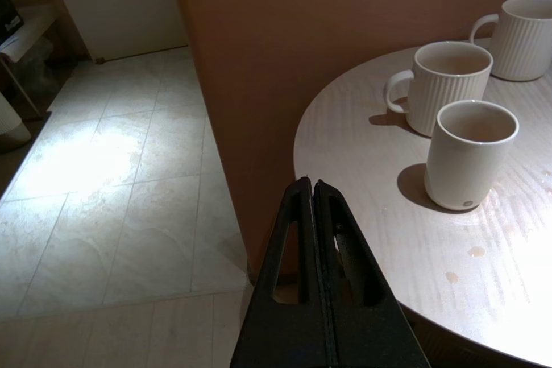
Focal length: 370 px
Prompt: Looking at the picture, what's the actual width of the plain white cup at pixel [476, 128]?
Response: 7.7 centimetres

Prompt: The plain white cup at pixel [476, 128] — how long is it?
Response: 12.4 centimetres

